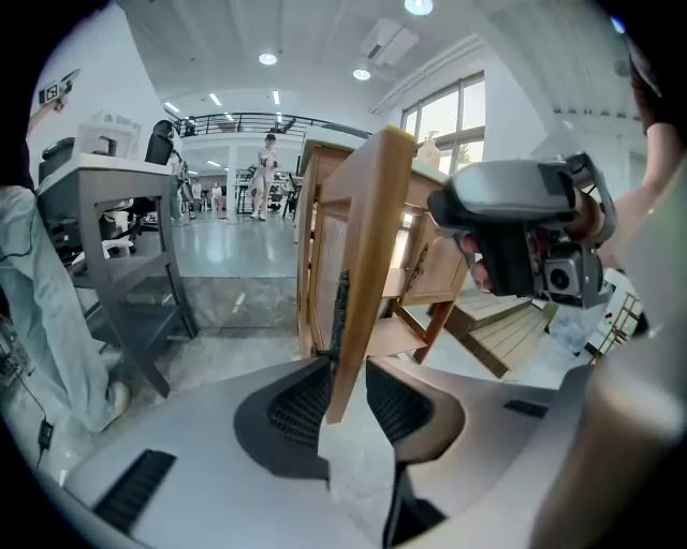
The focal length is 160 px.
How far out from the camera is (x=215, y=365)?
0.55 m

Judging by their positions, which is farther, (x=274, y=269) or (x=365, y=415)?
(x=274, y=269)

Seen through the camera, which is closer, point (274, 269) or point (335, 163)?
point (335, 163)

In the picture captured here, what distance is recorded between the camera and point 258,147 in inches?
164.69

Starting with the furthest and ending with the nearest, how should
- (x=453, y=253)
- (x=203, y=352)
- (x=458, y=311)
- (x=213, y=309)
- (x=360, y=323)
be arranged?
(x=458, y=311)
(x=213, y=309)
(x=203, y=352)
(x=453, y=253)
(x=360, y=323)

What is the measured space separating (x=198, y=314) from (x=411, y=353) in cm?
116.6

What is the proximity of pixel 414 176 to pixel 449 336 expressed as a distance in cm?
103.4

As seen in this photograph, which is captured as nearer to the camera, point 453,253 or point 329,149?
point 329,149

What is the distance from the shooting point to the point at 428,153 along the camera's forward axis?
0.57 meters

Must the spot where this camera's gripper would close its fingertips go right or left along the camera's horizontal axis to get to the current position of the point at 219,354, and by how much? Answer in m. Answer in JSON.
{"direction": "left", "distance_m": 0.581}

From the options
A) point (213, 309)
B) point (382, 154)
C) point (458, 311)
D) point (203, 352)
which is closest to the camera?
point (382, 154)

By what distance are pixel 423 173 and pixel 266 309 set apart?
2.728 ft

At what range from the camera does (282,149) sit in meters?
4.49

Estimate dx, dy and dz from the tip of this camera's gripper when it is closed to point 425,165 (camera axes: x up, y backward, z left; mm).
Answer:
(302, -198, -177)

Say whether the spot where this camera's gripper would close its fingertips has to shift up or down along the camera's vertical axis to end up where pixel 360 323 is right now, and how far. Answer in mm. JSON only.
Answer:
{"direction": "up", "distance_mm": 21}

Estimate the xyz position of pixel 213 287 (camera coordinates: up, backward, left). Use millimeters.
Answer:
(-65, -660, 630)

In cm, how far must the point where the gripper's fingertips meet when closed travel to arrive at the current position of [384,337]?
67.8

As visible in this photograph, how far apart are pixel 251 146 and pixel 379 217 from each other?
6.58 m

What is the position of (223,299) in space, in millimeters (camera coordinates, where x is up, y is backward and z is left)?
(-125, -693, 593)

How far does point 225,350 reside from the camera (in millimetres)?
631

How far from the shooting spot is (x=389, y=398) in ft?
0.26

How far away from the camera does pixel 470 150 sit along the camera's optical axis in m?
2.42

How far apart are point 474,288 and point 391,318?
1051 mm

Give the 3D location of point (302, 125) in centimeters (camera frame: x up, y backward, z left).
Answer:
(511.8, -435.0, 144.2)

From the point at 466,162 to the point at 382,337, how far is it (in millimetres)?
4087

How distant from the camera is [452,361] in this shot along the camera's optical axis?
2.450 feet

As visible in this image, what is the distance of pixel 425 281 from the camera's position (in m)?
0.47
